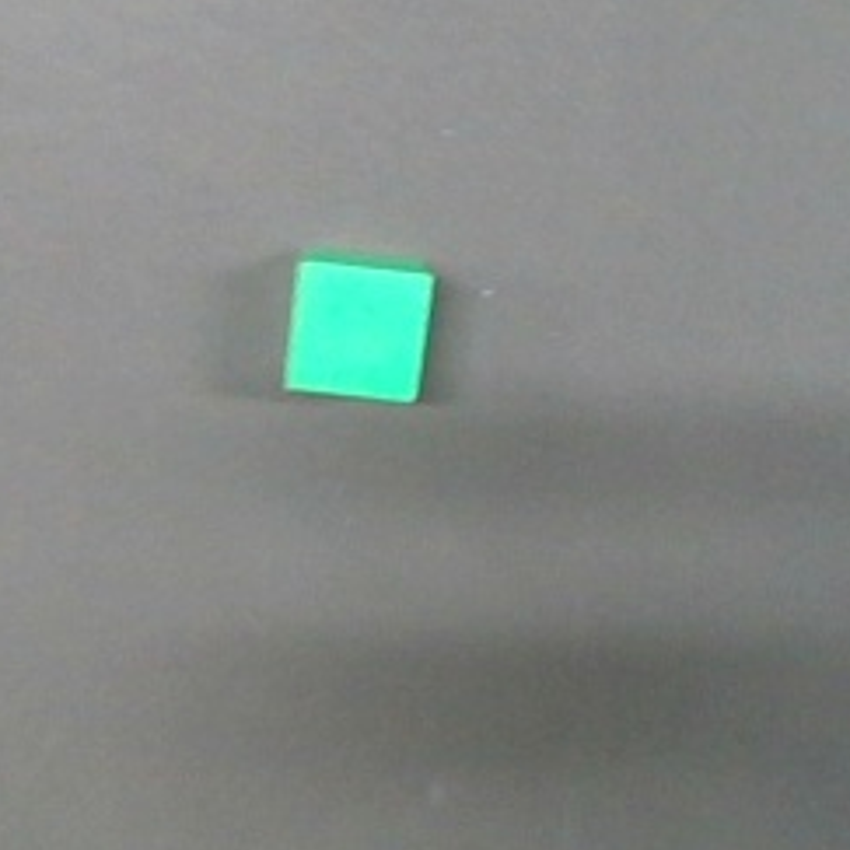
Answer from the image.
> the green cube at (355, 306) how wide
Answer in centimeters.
Looks like 3.7 cm.
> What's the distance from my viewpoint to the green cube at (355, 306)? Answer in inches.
That's 14.4 in.
